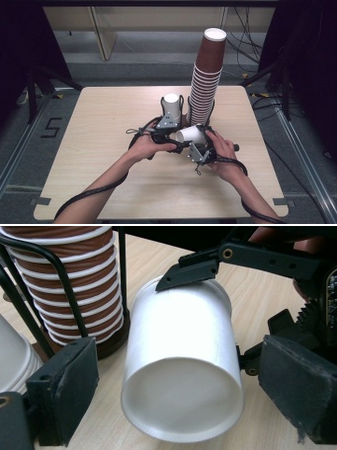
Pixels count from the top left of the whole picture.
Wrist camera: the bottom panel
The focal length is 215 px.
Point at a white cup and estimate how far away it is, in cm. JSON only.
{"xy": [182, 371], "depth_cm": 7.9}
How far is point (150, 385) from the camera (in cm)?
8.3
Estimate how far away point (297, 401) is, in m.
0.086
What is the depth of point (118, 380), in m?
0.219
